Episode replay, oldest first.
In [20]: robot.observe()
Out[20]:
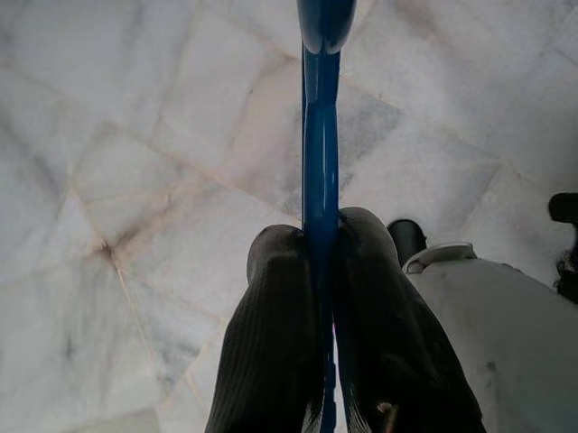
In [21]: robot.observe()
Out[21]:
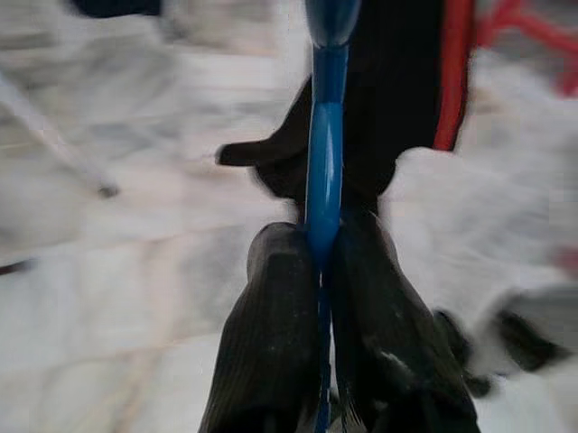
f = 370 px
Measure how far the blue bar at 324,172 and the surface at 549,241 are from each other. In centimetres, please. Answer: 105
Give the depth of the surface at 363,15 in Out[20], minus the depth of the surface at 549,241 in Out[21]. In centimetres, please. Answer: -29
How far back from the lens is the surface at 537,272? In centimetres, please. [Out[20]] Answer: 62
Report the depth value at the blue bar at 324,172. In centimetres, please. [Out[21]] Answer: 9
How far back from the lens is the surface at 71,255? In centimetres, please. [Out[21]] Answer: 90
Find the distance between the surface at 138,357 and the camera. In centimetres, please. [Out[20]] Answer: 70
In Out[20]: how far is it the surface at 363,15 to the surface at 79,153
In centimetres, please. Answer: 58
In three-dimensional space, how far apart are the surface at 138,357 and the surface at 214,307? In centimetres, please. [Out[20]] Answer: 19
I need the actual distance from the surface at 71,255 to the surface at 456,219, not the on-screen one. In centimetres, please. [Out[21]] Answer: 97
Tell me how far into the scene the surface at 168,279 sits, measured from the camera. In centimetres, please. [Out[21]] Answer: 88
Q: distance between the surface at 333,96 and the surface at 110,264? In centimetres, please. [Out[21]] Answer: 94
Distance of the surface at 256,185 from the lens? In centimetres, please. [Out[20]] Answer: 66
